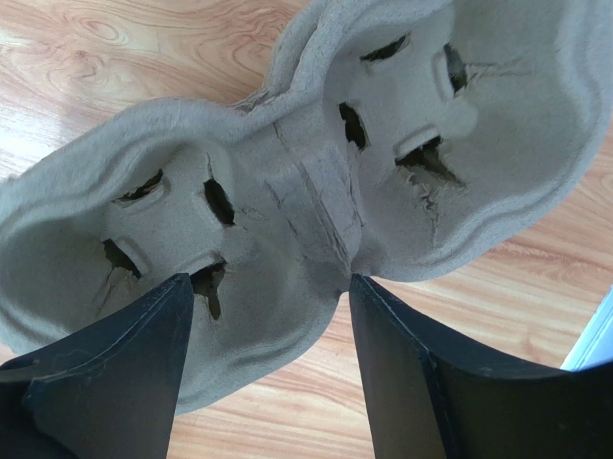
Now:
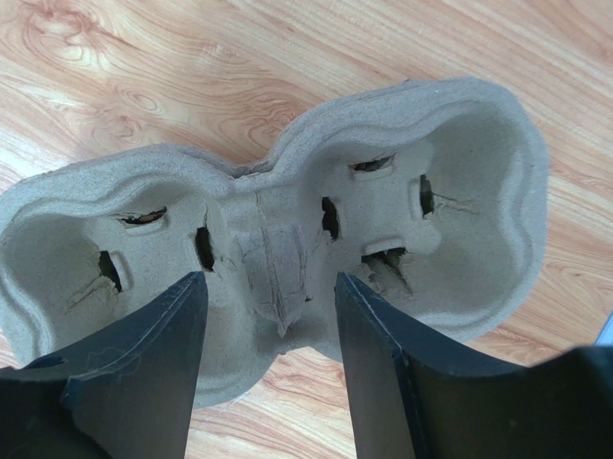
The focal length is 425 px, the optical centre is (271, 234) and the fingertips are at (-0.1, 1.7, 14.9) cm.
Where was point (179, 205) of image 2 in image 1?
[176, 163]
